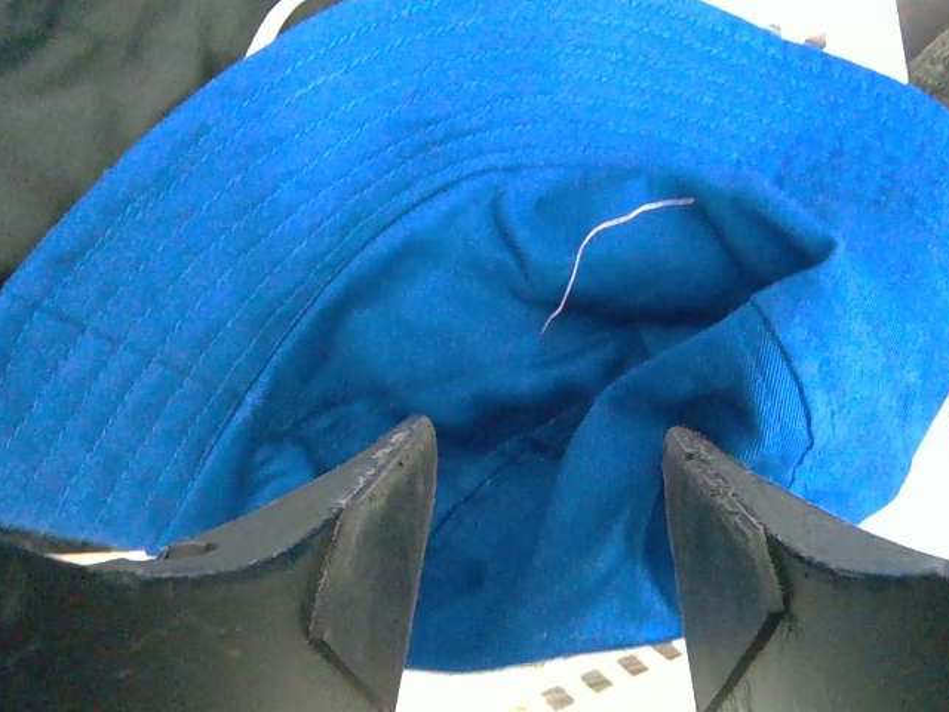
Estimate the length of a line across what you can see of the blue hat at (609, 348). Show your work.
Real span ≈ 18.6 cm
Edges: (98, 184), (913, 447)
Span in the image = √((913 − 98)² + (447 − 184)²) = 856 px
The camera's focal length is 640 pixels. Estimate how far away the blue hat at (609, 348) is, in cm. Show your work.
Depth = focal length × real span / span in the image = 640 × 18.6 / 856 = 13.9 cm
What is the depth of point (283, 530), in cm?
8.3
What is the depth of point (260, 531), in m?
0.082
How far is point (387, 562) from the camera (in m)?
0.106
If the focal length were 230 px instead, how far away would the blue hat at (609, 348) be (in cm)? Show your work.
Depth = focal length × real span / span in the image = 230 × 18.6 / 856 = 5.0 cm
